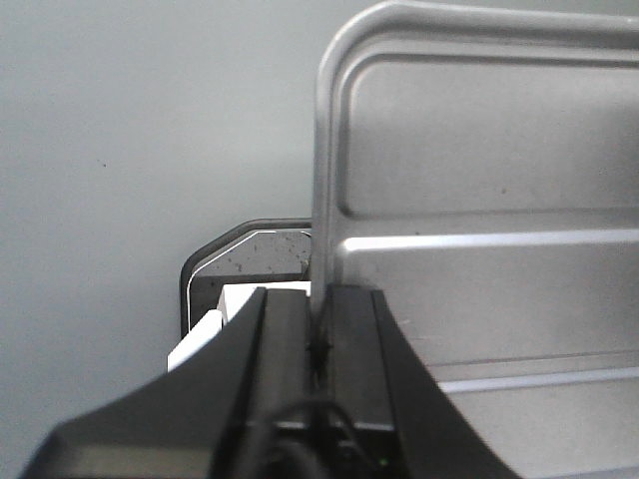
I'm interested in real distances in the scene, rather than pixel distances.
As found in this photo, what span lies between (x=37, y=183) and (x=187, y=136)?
302 millimetres

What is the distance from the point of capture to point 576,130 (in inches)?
4.39

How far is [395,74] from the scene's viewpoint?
0.101m

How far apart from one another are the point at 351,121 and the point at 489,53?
0.035 m

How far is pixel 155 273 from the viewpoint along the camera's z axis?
3.281ft

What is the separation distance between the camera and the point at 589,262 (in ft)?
0.413

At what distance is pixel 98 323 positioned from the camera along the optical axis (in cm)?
102.4

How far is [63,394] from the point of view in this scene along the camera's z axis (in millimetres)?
1120

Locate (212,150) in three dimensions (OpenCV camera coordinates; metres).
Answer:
(-0.180, -0.127, 0.925)

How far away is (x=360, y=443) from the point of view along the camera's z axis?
0.077 metres

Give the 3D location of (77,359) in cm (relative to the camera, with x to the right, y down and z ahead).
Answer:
(-50.7, 31.3, 109.2)

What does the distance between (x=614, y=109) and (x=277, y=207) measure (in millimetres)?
981

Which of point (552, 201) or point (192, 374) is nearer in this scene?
point (192, 374)

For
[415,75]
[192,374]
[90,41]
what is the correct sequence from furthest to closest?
[90,41] → [415,75] → [192,374]

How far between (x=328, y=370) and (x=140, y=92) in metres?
0.862

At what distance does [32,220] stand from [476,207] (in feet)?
3.409

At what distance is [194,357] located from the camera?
0.286 ft

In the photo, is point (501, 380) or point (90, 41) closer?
point (501, 380)

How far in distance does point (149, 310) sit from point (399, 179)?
0.992 metres

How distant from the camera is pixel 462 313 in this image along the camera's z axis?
0.412 ft

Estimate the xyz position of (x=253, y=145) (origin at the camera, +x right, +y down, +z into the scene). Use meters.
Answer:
(-0.107, -0.140, 0.952)

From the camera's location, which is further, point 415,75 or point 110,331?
point 110,331

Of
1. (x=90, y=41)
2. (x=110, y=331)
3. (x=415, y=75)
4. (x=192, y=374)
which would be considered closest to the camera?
(x=192, y=374)
